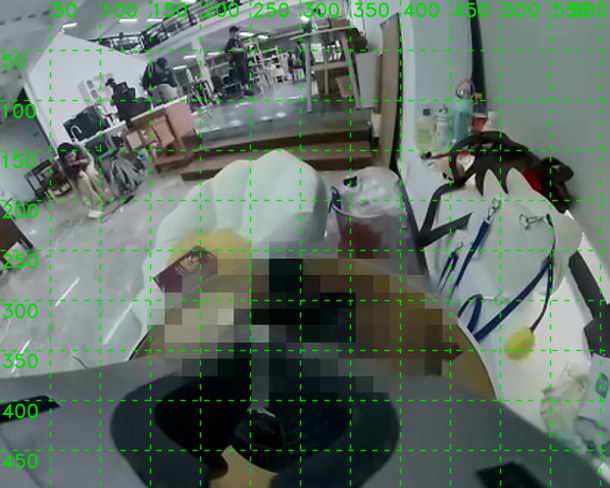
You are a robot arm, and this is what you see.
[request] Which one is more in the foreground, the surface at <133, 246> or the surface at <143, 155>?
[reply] the surface at <133, 246>
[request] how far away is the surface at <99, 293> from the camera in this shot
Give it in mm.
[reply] 1068 mm or so.
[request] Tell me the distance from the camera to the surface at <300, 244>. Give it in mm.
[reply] 597 mm or so.
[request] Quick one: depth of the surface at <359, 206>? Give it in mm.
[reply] Somewhere near 881 mm.
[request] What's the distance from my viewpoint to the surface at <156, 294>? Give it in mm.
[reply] Maybe 699 mm.
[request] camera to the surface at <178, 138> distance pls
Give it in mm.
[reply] About 2027 mm.
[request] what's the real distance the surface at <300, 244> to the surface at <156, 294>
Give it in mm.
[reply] Approximately 573 mm.
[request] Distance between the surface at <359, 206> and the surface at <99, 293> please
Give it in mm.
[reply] About 1634 mm apart.
